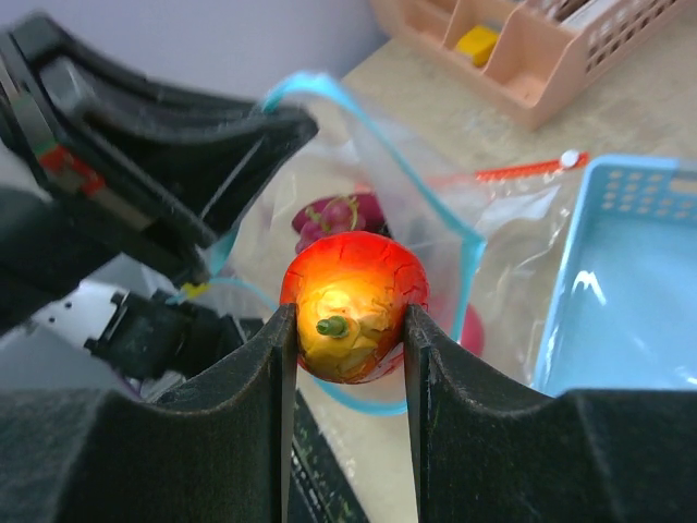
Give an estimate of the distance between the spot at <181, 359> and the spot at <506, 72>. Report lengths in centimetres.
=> 50.6 centimeters
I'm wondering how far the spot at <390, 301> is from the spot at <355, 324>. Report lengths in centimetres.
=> 1.4 centimeters
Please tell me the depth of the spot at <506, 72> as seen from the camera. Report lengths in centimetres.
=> 52.0 centimeters
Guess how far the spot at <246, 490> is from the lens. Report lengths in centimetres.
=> 7.0 centimeters
